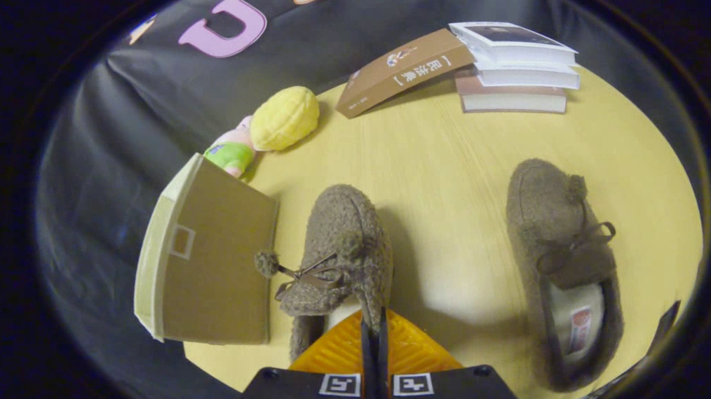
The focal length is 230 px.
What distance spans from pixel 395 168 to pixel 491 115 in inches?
6.82

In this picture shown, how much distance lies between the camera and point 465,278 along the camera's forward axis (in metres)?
0.198

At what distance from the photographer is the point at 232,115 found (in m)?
0.740

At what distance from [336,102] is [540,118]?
0.415 metres

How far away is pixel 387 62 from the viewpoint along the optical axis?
1.211ft

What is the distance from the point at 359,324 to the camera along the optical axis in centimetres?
11.5

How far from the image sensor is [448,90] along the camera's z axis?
336 mm

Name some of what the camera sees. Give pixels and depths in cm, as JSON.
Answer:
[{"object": "yellow plush toy", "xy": [285, 117], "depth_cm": 40.0}, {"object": "table", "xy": [442, 145], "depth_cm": 28.8}, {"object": "small pink-and-green doll", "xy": [232, 151], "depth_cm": 47.6}, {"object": "storage box", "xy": [207, 261], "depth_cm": 23.3}, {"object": "brown book", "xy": [404, 72], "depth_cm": 30.7}]

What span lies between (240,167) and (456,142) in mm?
452

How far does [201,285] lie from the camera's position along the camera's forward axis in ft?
0.689

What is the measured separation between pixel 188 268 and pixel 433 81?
509mm

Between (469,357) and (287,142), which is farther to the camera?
(287,142)

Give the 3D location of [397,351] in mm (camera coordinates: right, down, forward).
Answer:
(18, 81, 84)

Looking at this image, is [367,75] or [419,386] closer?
[419,386]

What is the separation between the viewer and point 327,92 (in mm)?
542

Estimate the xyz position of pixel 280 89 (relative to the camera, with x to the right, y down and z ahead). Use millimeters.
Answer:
(-264, -439, 682)

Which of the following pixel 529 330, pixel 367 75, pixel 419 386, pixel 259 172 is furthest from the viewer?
pixel 259 172

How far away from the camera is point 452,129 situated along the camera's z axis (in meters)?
0.294
